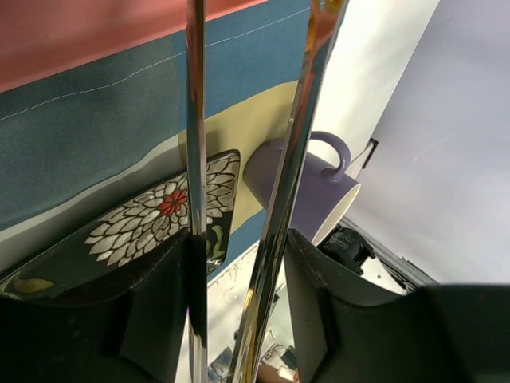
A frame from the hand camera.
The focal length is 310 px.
> Which side edge, right or left, could the dark floral plate at pixel <133, 227> reach with the shorter sideways trip? Answer in JSON.
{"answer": "left"}
> Which way must the camera pan, left or right, for the dark floral plate at pixel <133, 227> to leave the frame without ever passing the middle? Answer in JSON.
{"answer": "right"}
